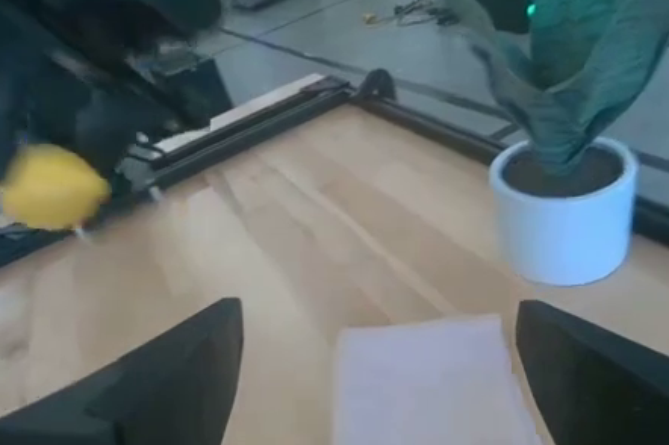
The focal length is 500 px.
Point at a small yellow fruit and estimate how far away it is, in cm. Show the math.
Location: (55, 192)
Opposite edges: (30, 227), (75, 155)
Size in the image = √((75 - 30)² + (227 - 155)²) = 85 px
Real size ≈ 4.4 cm
Distance = focal length · real size / size in the image = 500 · 4.4 / 85 = 25.9 cm
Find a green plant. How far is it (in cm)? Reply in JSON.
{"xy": [565, 88], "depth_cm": 26.6}
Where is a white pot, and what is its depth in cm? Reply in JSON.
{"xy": [565, 233], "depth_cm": 32.6}
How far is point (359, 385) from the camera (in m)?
0.32
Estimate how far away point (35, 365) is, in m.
0.44
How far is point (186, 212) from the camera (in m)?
0.60
